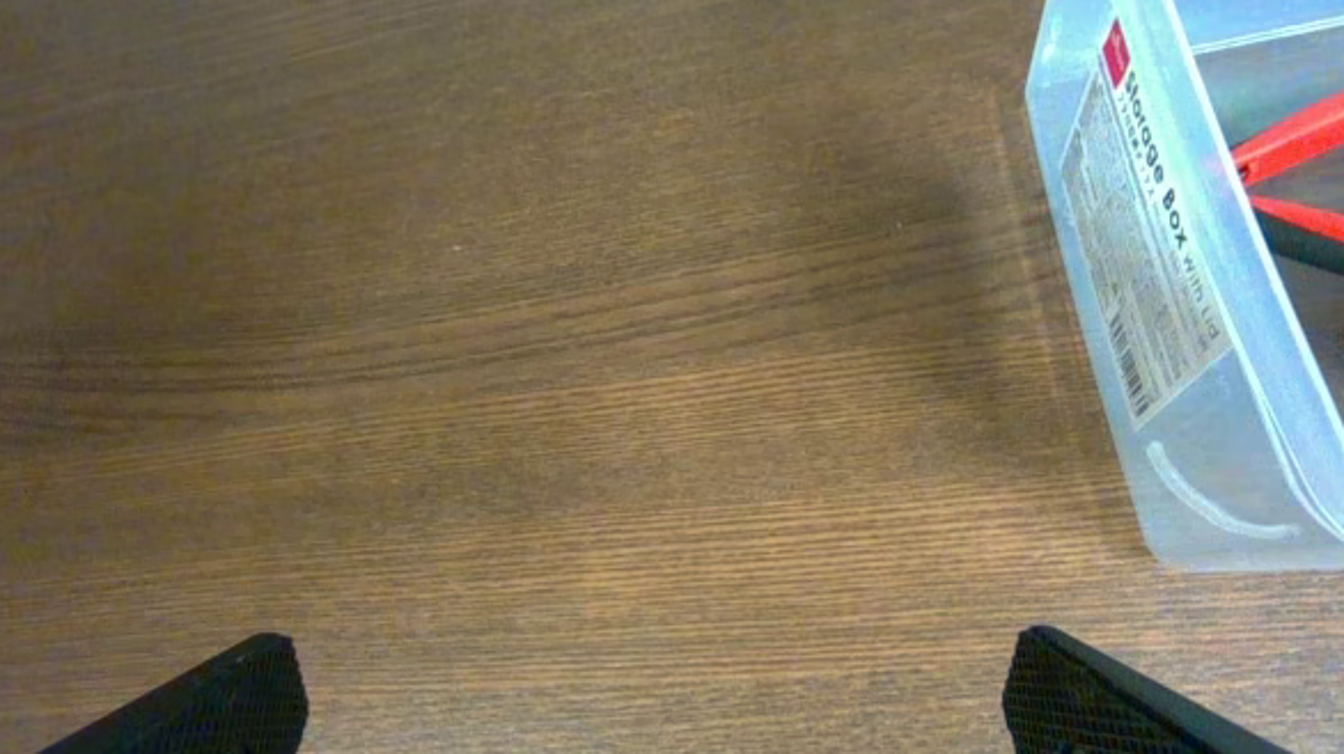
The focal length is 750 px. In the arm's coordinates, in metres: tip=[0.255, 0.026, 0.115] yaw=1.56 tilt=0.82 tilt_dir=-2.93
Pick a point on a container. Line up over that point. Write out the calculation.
Container: pixel (1246, 404)
Spot straight below the gripper: (756, 670)
Offset right in the picture ≈ 0.093 m
Offset up in the picture ≈ 0.043 m
Picture right, in the arm's axes = (cos(yaw), sin(yaw)) = (cos(1.56), sin(1.56)) = (0.011, 1.000)
Picture up, in the arm's axes = (-sin(yaw), cos(yaw)) = (-1.000, 0.011)
Move = offset right * picture right + offset up * picture up = 0.093 * (0.011, 1.000) + 0.043 * (-1.000, 0.011) = (-0.042, 0.093) m
Target = tip + move = (0.255, 0.026) + (-0.042, 0.093) = (0.213, 0.119) m
Distance to move = sqrt((-0.042)^2 + 0.093^2) = 0.102 m
Lined up already (within 0.02 m)? 0.102 >= 0.02, so no
